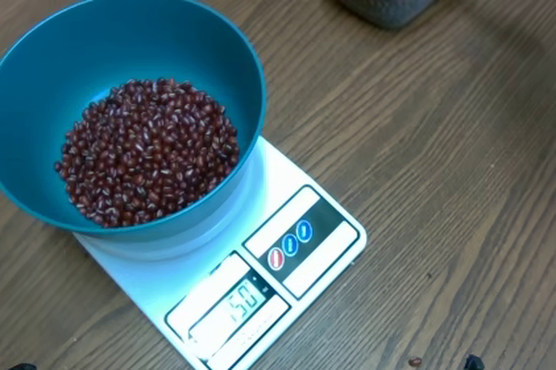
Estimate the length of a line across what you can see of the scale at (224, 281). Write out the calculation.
Actual size ≈ 15.0 cm
Edge pixels: (148, 315), (302, 171)
Apparent size = √((302 − 148)² + (315 − 171)²) = 211 px
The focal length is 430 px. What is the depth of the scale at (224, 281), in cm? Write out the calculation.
Distance from the camera = focal length × actual size / apparent size = 430 × 15.0 / 211 = 30.6 cm
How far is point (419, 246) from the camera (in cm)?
31.8
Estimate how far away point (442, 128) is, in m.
0.354
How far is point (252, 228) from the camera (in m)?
0.304
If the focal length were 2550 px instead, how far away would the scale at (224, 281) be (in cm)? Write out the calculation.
Distance from the camera = focal length × actual size / apparent size = 2550 × 15.0 / 211 = 181.3 cm
